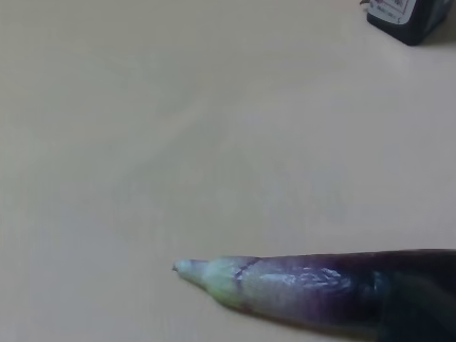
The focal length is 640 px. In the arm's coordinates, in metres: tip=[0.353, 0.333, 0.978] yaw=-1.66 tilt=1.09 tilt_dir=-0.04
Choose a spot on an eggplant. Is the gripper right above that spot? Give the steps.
Eggplant: pixel (297, 289)
Going straight down, the gripper lands: below the image
Gap right in the image ≈ 0.058 m
Gap up in the image ≈ 0.089 m
Image right, in the arm's axes = (cos(yaw), sin(yaw)) = (cos(-1.66), sin(-1.66)) = (-0.089, -0.996)
Image up, in the arm's axes = (-sin(yaw), cos(yaw)) = (0.996, -0.089)
Move = gap right × image right + gap up × image up = 0.058 × (-0.089, -0.996) + 0.089 × (0.996, -0.089) = (0.083, -0.066) m
New position = tip + move = (0.353, 0.333) + (0.083, -0.066) = (0.436, 0.267) m
Length of the move = √(0.083² + (-0.066)²) = 0.106 m
Lined up (within 0.02 m)? 0.106 ≥ 0.02, so no
